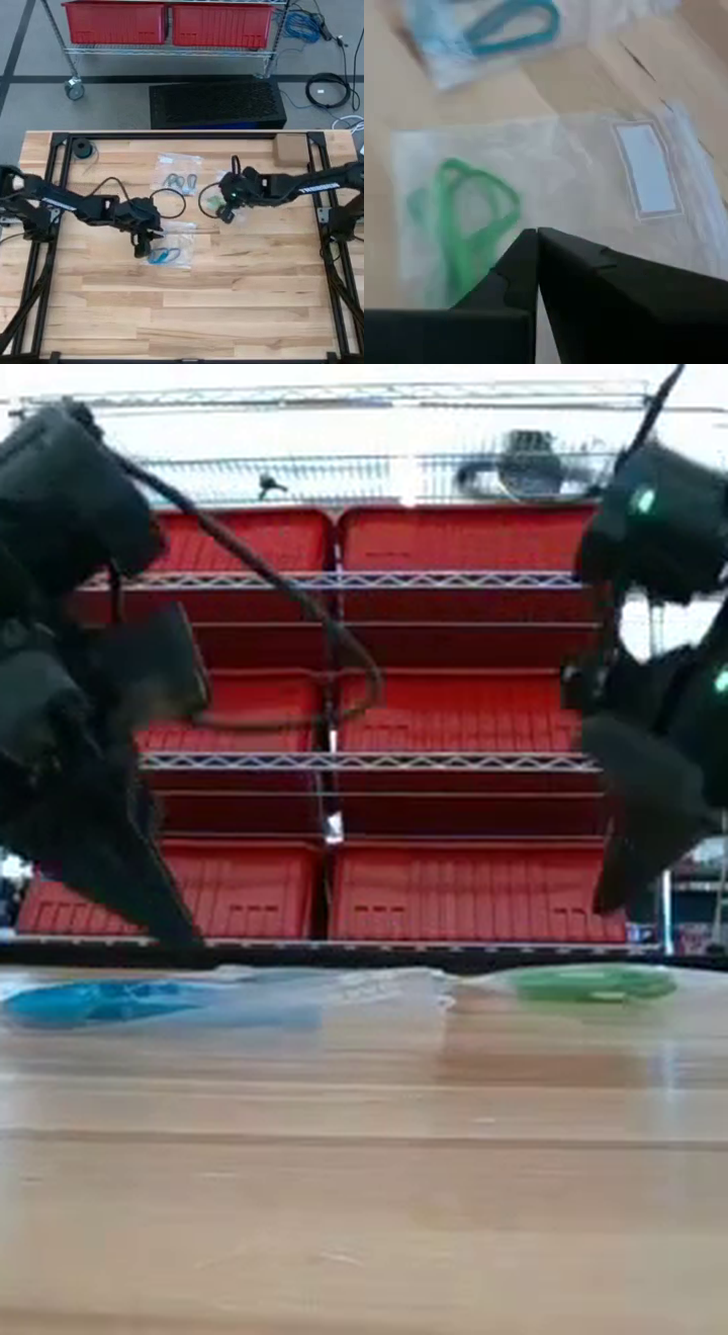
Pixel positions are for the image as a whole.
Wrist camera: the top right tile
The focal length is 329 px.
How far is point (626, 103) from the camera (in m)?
0.18
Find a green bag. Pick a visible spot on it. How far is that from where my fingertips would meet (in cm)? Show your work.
Where the fingertips would meet: pixel (537, 240), depth ~ 10.9 cm
Green bag: pixel (553, 188), depth ~ 16.8 cm
Forward = object depth - fingertip depth = 16.8 - 10.9 = 5.9 cm
Right of the fingertips ~ 1.4 cm
Down from the fingertips ~ -1.6 cm
Total distance = sqrt(forward**2 + right**2 + down**2) = sqrt(5.9**2 + 1.4**2 + (-1.6)**2) = 6.3 cm
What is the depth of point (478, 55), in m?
0.18
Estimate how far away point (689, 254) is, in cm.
16.3
